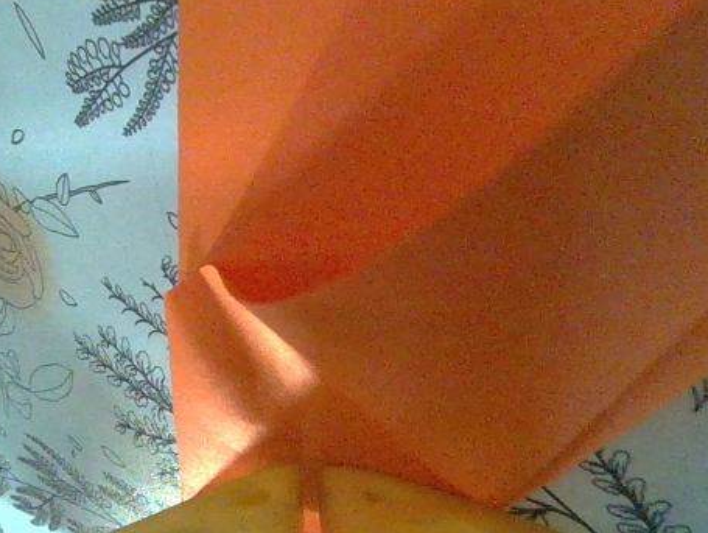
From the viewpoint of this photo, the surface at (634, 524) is sixty-nine millimetres away.
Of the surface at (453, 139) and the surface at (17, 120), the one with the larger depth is the surface at (17, 120).
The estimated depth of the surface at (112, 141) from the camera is eighty-six millimetres.
